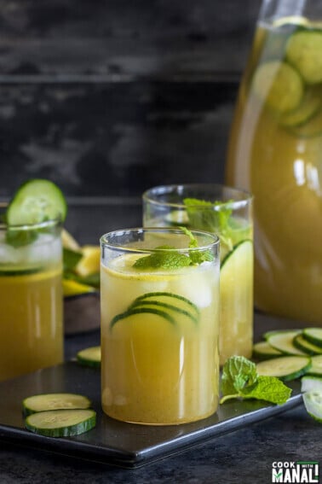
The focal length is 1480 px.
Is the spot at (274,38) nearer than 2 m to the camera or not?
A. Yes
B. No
A
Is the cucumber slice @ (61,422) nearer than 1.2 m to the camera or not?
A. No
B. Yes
B
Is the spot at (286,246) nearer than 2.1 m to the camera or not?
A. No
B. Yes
B
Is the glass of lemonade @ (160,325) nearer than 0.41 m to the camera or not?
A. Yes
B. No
B
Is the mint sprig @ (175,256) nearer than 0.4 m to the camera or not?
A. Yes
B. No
B
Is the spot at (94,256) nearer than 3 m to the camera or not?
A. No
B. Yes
B
